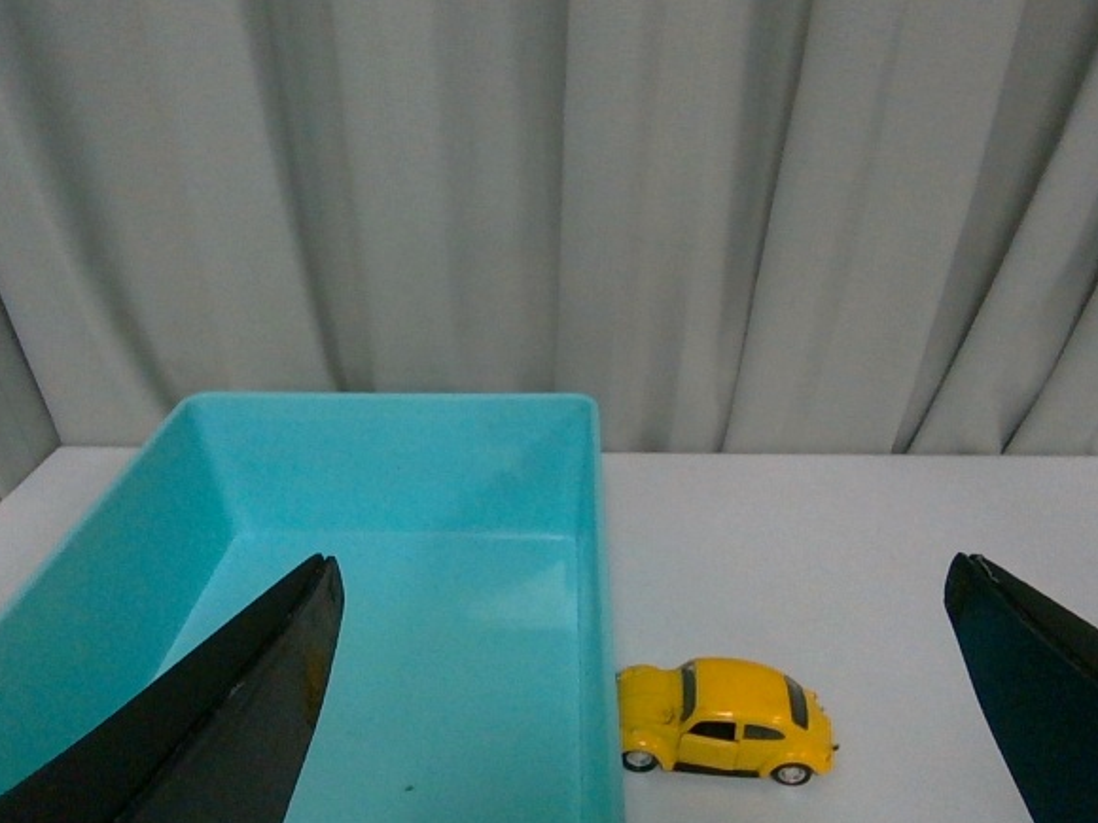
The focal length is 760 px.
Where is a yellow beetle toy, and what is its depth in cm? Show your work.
Location: (726, 717)
Edges: (722, 773), (733, 658)
Apparent span = sqrt((733 - 722)^2 + (773 - 658)^2) = 116 px
Actual span: about 5.1 cm
Distance = focal length * actual span / apparent span = 760 * 5.1 / 116 = 33.4 cm
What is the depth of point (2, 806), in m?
0.060
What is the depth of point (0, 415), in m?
0.518
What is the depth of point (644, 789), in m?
0.349
